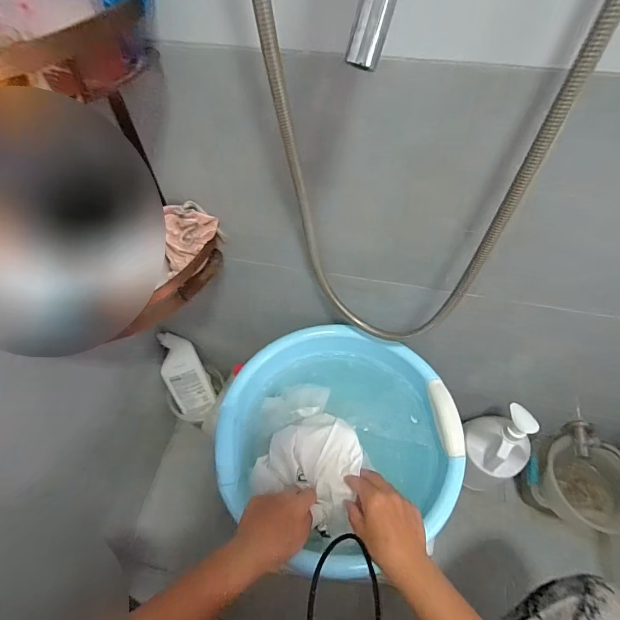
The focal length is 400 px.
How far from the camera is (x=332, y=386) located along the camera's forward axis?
2.258 feet

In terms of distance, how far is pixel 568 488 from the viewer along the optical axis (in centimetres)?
84.6

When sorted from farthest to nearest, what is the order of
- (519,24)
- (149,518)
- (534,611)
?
(149,518) → (534,611) → (519,24)

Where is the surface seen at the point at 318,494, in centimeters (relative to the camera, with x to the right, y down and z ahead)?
(1.1, 26.1, 57.1)

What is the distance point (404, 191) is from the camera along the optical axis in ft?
1.557

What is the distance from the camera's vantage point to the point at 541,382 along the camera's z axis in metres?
0.845

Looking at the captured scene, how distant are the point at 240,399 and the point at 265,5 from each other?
1.585 ft

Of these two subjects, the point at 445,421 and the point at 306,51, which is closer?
the point at 306,51

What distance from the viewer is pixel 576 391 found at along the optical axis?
82.3 cm

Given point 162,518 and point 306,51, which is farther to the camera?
point 162,518

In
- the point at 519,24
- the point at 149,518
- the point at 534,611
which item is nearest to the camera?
the point at 519,24

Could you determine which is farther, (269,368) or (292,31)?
(269,368)

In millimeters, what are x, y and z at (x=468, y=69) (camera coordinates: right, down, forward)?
(140, -213, 357)

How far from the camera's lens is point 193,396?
0.958 metres

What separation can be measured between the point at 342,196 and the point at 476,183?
6.00 inches

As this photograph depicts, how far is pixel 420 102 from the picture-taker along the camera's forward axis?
392mm

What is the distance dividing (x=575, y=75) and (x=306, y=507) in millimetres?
515

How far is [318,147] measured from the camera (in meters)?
0.443

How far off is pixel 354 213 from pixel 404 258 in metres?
0.096

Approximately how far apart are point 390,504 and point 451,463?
0.120 meters

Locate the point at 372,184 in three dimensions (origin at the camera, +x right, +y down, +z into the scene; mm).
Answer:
(74, -149, 479)

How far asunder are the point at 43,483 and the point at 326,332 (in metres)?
0.499

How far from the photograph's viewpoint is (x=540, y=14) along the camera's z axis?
308mm
